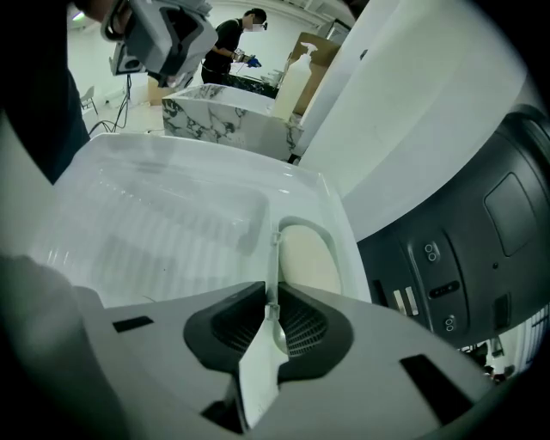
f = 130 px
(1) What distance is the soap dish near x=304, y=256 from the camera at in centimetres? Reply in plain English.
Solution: 12.4 centimetres, roughly.
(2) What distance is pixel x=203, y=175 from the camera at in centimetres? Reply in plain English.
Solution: 15.6 centimetres, roughly.
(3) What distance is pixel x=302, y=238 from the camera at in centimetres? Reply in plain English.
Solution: 13.6 centimetres, roughly.
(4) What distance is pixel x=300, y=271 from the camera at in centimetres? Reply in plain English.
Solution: 11.6 centimetres, roughly.
